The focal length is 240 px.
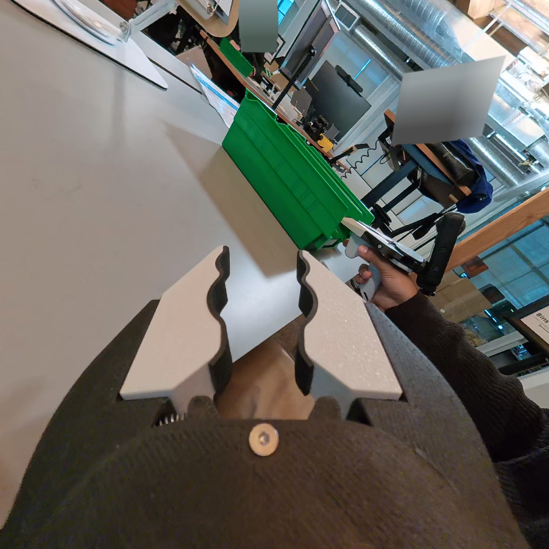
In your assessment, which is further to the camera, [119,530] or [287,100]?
[287,100]

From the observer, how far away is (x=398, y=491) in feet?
0.146

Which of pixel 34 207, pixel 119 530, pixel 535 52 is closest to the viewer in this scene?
pixel 119 530

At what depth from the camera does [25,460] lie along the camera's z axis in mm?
90

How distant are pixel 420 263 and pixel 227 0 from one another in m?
0.523

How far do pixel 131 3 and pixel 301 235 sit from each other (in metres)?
4.738

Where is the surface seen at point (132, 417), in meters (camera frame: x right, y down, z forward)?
(-0.033, 0.033, 0.057)

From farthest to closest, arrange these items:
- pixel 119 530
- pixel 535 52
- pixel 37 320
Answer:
1. pixel 535 52
2. pixel 37 320
3. pixel 119 530

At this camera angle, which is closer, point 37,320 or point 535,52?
point 37,320

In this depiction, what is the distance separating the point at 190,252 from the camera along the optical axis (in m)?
0.224

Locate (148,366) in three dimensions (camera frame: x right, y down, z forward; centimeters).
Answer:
(-3.5, 2.6, 6.8)

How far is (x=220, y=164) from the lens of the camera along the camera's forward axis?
0.409m

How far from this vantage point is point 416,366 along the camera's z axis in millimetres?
71

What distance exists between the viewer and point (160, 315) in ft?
0.279

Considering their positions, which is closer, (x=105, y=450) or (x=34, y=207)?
(x=105, y=450)

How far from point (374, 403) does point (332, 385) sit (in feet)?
0.035

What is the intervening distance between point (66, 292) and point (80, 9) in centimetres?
51.1

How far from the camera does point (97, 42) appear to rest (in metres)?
0.354

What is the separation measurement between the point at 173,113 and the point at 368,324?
18.51 inches

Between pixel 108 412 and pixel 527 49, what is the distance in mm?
5320

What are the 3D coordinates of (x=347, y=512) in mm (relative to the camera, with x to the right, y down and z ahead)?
(12, 40, 42)

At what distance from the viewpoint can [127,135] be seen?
267 mm

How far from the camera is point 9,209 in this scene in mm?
137
